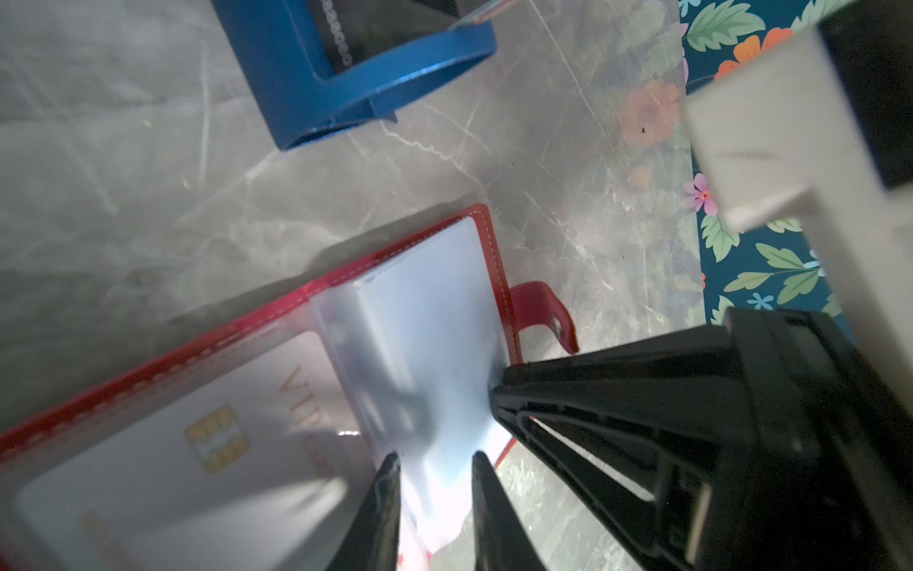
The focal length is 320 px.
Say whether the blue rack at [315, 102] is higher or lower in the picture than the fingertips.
Higher.
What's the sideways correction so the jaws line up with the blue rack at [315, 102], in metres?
left: 0.03
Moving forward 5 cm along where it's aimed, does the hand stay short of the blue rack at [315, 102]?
No.
